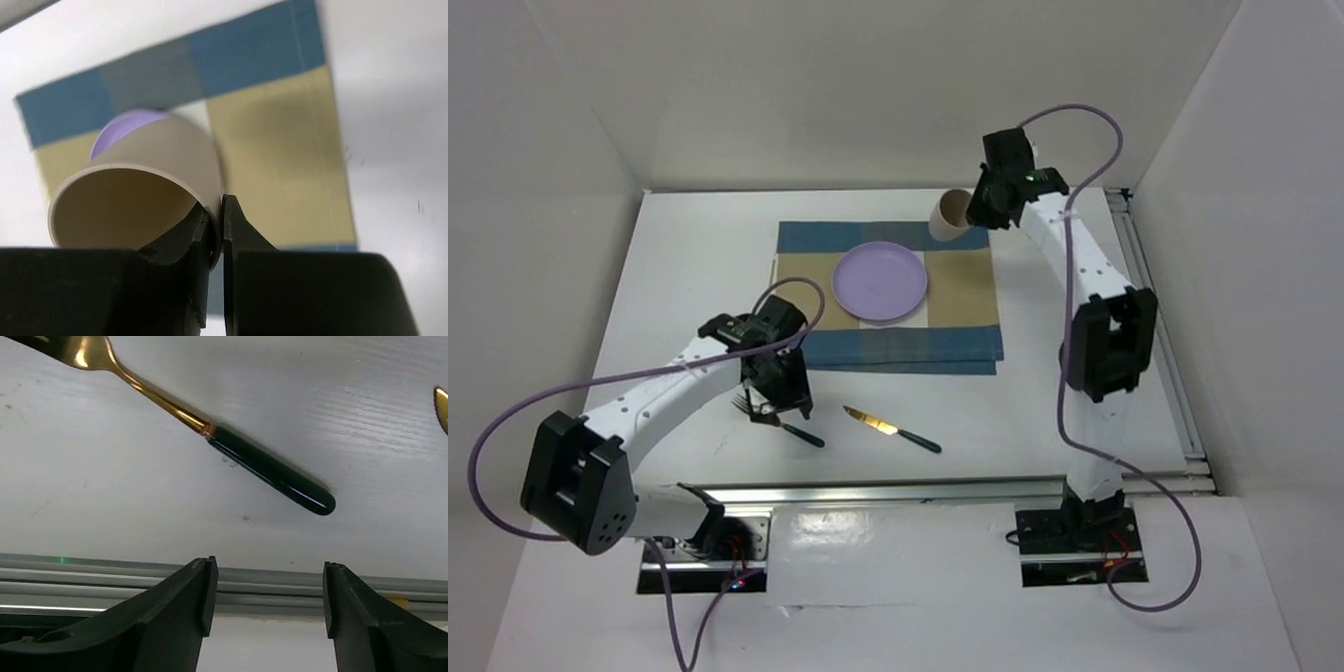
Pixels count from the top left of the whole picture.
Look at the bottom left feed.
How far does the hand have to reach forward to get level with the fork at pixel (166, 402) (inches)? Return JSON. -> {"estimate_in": 2.8}
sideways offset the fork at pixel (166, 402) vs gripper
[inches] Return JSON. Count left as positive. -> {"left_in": 1.9}
